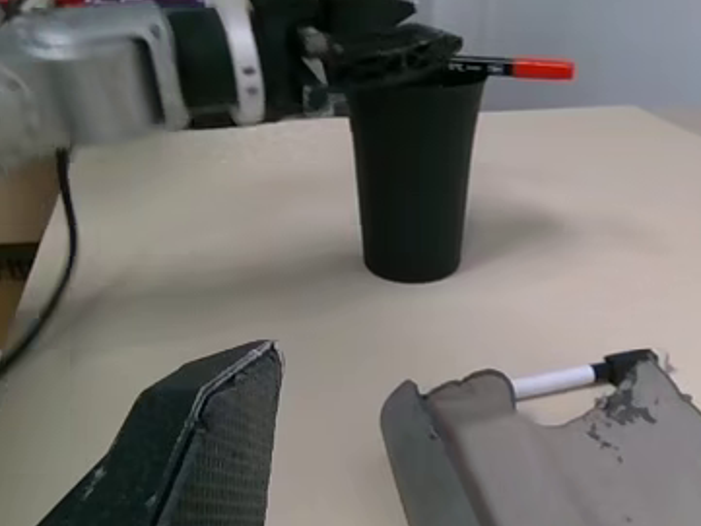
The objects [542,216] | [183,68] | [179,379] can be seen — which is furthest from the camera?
[542,216]

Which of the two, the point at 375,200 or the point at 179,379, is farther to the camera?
the point at 375,200

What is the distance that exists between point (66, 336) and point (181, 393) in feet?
1.181

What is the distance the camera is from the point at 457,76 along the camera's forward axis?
0.423 metres

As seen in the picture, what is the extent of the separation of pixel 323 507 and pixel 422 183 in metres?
0.201

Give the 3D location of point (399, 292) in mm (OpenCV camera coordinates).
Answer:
(29, 17, 446)

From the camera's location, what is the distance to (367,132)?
0.417m

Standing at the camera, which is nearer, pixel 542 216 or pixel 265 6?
pixel 265 6

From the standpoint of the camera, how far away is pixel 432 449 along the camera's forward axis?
0.267 m

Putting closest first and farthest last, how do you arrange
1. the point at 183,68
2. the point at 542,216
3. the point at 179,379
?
the point at 179,379 → the point at 183,68 → the point at 542,216

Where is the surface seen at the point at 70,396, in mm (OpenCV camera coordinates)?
(-127, 62, 362)

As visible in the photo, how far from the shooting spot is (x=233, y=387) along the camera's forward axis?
81 millimetres

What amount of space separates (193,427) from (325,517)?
223 millimetres

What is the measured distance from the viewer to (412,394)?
292mm

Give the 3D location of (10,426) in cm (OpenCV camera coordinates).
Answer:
(-14.6, 7.1, 34.4)

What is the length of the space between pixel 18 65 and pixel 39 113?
2.1 centimetres

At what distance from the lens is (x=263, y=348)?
0.301ft

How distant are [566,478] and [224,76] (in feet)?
0.771

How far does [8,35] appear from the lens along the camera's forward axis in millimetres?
350

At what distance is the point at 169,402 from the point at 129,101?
0.308m

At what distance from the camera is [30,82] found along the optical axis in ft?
1.133

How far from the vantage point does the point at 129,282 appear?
466 millimetres
